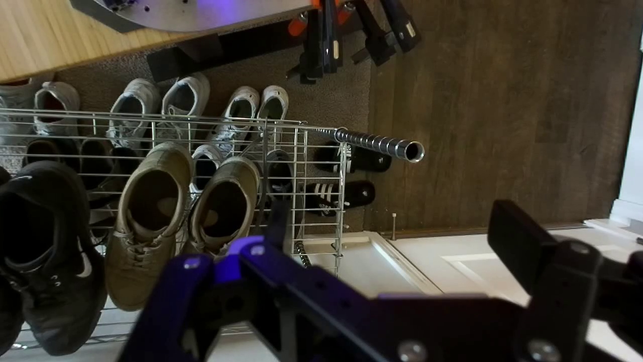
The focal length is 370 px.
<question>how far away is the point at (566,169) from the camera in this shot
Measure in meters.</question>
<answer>1.486</answer>
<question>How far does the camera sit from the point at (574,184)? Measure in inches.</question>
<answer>59.4</answer>
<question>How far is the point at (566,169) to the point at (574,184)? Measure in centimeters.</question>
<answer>8.3</answer>
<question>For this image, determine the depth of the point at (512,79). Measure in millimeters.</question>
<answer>1352</answer>
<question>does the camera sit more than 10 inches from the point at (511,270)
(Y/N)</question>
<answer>N</answer>
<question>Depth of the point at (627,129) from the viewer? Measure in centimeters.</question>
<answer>151.2</answer>
